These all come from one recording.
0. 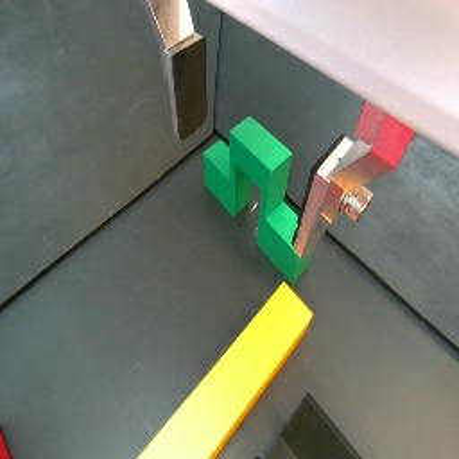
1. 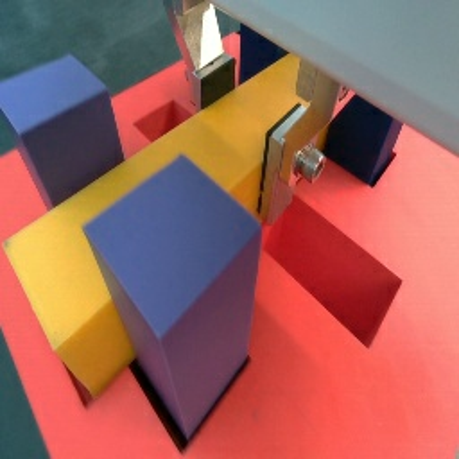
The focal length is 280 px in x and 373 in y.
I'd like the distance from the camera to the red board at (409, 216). approx. 14.4 centimetres
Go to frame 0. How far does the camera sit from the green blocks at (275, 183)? approx. 28.9 centimetres
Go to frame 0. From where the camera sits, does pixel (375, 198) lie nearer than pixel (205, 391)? no
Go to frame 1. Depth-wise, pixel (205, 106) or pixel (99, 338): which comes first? pixel (99, 338)
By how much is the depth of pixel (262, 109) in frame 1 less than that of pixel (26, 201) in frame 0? 17.5 centimetres
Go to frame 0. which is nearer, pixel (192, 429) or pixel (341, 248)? pixel (192, 429)
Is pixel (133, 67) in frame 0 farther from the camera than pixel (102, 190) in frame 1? yes
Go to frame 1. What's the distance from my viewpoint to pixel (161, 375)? approx. 7.1 centimetres
